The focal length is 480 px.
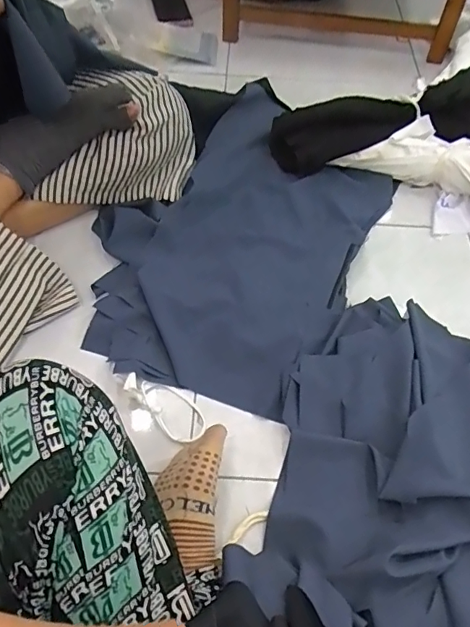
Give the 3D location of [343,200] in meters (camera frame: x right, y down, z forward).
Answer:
(0.166, -0.172, 0.741)

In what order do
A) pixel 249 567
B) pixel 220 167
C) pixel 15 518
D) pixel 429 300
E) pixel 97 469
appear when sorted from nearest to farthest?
pixel 15 518, pixel 97 469, pixel 249 567, pixel 429 300, pixel 220 167

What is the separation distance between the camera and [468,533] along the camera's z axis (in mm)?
465

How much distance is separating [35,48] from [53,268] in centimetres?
35.6

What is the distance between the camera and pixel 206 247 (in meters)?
0.671

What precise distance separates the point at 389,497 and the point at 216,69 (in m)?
0.895

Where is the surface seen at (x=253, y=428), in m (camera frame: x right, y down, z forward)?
(0.022, 0.136, 0.568)

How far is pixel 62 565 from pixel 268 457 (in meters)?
0.258

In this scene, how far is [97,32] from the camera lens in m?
1.010

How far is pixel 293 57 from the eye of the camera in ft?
3.649

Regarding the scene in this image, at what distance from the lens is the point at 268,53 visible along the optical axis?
1107 mm

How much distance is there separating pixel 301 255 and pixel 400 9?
0.959m

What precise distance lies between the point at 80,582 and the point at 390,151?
735 millimetres

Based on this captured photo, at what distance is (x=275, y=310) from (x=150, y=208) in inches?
9.69

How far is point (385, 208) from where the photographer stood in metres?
0.766

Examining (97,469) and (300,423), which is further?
(300,423)

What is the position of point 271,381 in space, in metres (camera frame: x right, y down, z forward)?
(0.044, 0.082, 0.585)

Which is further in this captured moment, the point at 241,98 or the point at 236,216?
the point at 241,98

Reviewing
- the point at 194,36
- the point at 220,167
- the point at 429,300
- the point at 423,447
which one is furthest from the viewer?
the point at 194,36

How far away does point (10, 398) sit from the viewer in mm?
366

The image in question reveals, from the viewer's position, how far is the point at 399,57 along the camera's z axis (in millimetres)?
1076

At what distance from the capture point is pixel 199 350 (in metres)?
0.607

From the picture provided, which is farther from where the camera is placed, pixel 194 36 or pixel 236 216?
pixel 194 36
